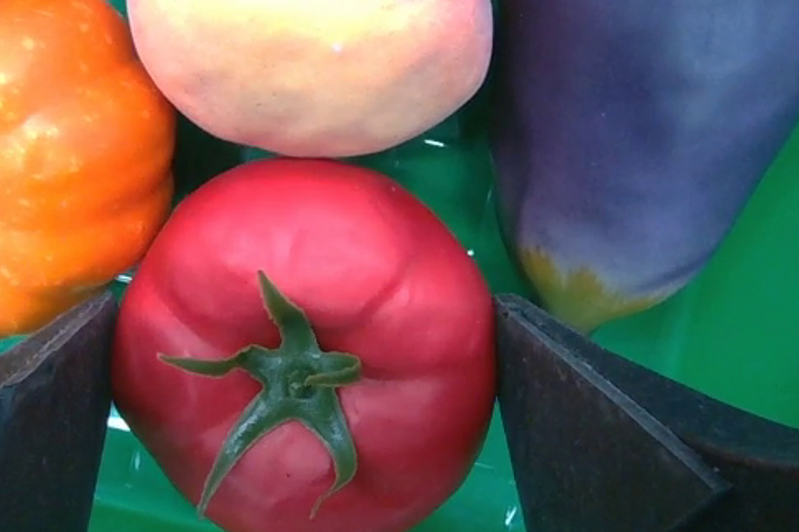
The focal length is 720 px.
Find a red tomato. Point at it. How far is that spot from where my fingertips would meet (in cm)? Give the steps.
Where the fingertips would meet: at (307, 331), depth ≈ 14.8 cm
Red tomato: at (330, 417), depth ≈ 11.8 cm
Ahead = object depth - fingertip depth = 11.8 - 14.8 = -3.0 cm
Right of the fingertips ≈ 0.4 cm
Down from the fingertips ≈ 0.9 cm
Distance = √(ahead² + right² + down²) = √((-3.0)² + 0.4² + 0.9²) = 3.2 cm
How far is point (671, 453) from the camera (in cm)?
7.8
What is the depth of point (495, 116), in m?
0.158
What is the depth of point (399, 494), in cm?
12.4
